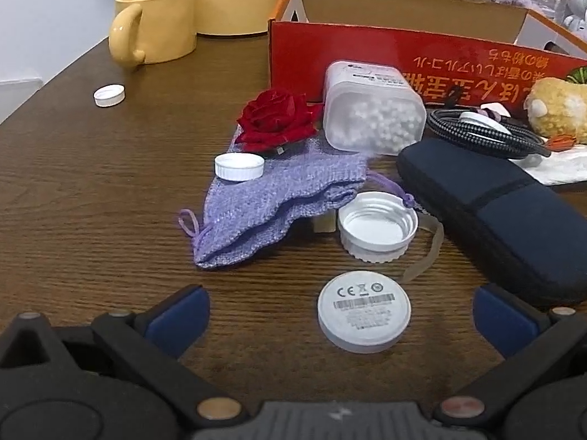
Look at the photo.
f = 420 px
**Question:** After a horizontal flip of the picture, would the purple knitted pouch sit further to the left or right than the white bottle cap at x=110, y=96?
**Answer:** left

**Question:** If the camera may only move in a straight line, which of the flat white disc or the white bottle cap at x=110, y=96 is the shorter trip to bump?
**Answer:** the flat white disc

**Question:** Suppose the picture is spun 180°: on which side of the upturned white jar lid does the white bottle cap at x=110, y=96 land, right or left?
**Answer:** right

**Question:** If a vertical line swept across the image from left to right, which would it hit last: the upturned white jar lid or the red fabric rose at x=279, y=118?
**Answer:** the upturned white jar lid

**Question:** If the purple knitted pouch tows the flat white disc behind it, which way is the pair heading in the image, right or left?
**Answer:** left

**Question:** If this image loads line by line from the top down, which of the purple knitted pouch or the red fabric rose at x=279, y=118 appears on screen first?
**Answer:** the red fabric rose

